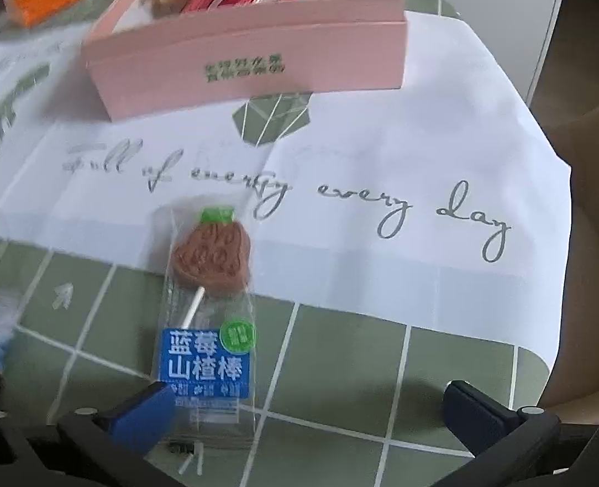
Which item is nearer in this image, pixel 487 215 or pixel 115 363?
pixel 115 363

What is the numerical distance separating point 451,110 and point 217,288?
17.6 cm

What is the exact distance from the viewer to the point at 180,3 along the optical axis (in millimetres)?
302

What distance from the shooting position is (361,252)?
183 millimetres

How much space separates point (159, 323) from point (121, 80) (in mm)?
163

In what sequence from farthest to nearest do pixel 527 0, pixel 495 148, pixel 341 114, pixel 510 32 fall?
1. pixel 510 32
2. pixel 527 0
3. pixel 341 114
4. pixel 495 148

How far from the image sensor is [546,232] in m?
0.186

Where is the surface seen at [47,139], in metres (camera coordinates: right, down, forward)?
(-0.193, -0.085, 0.268)

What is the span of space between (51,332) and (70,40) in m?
0.373

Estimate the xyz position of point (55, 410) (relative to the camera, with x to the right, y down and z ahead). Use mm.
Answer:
(-112, 73, 152)

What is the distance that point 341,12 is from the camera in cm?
20.6

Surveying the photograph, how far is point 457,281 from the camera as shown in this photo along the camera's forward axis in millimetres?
171

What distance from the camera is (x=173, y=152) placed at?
0.770 ft

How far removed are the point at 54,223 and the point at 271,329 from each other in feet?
0.499

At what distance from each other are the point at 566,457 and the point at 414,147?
0.595ft

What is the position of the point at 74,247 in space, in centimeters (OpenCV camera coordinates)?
(-12.4, 0.0, 20.3)

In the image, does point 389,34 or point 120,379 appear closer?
point 120,379

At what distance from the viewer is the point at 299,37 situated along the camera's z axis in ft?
0.717

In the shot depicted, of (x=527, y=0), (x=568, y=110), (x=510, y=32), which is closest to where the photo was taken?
(x=527, y=0)

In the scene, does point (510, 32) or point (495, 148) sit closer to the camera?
point (495, 148)

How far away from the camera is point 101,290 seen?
0.186 m

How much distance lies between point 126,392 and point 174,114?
0.592ft

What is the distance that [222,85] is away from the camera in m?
0.244
